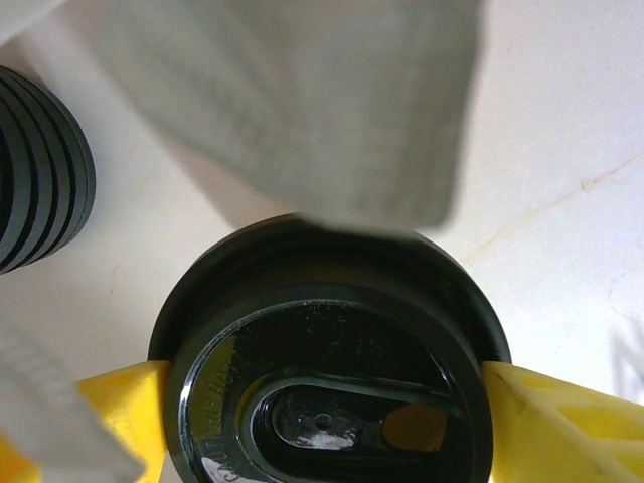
- Verify: the spot at pixel x=136, y=60 has smaller depth from the camera than the spot at pixel x=130, y=400.
- No.
- Is the distance from the camera to the spot at pixel x=300, y=176 greater than the distance to the spot at pixel x=553, y=464?
- Yes.
- Guess how far the spot at pixel x=349, y=345 is from the lens. Answer in cm. Use a full sentence.
- The distance between the lens and the spot at pixel x=349, y=345 is 8.4 cm.
- Camera distance of the spot at pixel x=183, y=65? Answer in cm. Use a full sentence.
- The camera depth at the spot at pixel x=183, y=65 is 18.4 cm.
- please estimate depth for the spot at pixel x=393, y=257
Answer in cm. Use a full sentence.
- The spot at pixel x=393, y=257 lies at roughly 8.9 cm from the camera.
